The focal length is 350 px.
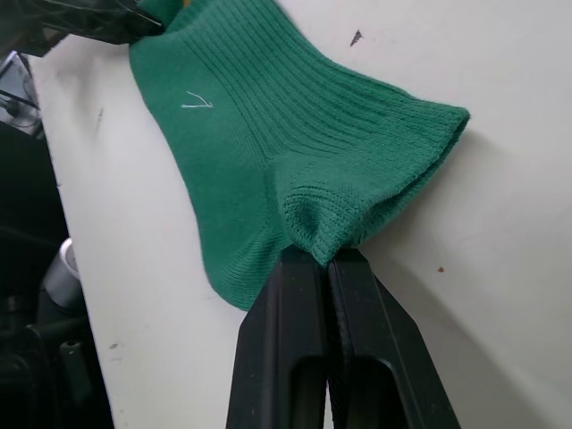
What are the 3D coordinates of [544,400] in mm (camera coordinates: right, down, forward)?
(57, 41, 76)

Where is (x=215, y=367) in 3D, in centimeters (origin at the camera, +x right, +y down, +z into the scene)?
(-2.3, 5.1, 11.6)

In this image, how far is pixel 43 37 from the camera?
20.8cm

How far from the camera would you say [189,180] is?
5.92 inches

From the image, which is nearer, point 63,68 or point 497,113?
point 497,113

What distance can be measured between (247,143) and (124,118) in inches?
3.46

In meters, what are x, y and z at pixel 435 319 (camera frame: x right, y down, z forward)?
(0.039, 0.027, 0.089)

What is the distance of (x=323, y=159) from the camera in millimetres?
117

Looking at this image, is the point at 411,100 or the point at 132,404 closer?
the point at 411,100

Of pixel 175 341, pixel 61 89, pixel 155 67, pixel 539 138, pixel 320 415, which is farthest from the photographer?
pixel 61 89

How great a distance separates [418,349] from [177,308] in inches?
3.77

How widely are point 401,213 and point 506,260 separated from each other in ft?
0.092

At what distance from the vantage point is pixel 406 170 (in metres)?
0.098

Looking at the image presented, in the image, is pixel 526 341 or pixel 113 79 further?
pixel 113 79

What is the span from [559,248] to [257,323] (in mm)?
74

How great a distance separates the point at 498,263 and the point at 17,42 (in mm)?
264

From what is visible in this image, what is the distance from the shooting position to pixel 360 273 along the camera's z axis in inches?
3.04

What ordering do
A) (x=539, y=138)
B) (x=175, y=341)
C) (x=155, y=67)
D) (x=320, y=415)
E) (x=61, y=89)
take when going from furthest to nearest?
(x=61, y=89)
(x=155, y=67)
(x=175, y=341)
(x=539, y=138)
(x=320, y=415)

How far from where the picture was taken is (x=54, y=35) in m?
0.210

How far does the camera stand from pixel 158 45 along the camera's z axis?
18.5 cm

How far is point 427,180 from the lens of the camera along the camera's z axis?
9.7 cm

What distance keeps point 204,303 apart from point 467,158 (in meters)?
0.097

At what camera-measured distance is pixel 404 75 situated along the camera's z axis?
11.1 centimetres
